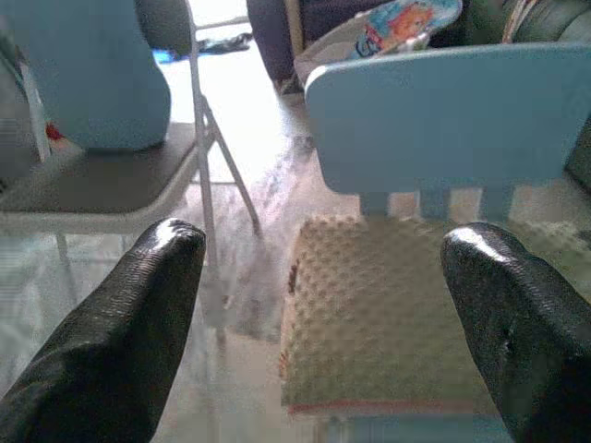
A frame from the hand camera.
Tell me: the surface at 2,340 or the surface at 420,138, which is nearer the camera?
The surface at 420,138 is closer.
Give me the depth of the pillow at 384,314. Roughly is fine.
Roughly 463 mm.
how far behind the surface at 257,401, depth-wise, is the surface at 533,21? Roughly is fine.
317 mm.
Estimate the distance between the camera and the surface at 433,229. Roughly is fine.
About 550 mm.
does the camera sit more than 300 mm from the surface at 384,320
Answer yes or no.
yes
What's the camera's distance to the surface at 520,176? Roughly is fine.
Maybe 524 mm.
